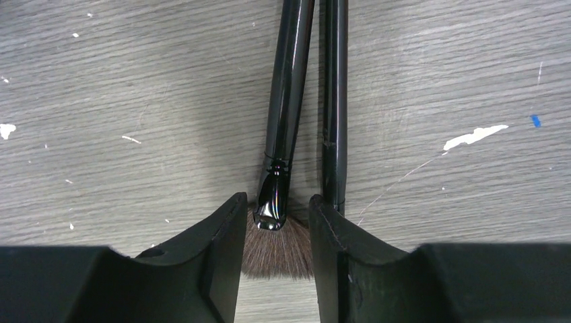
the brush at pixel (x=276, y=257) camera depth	177 millimeters.
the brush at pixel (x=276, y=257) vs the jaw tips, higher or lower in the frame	Lower.
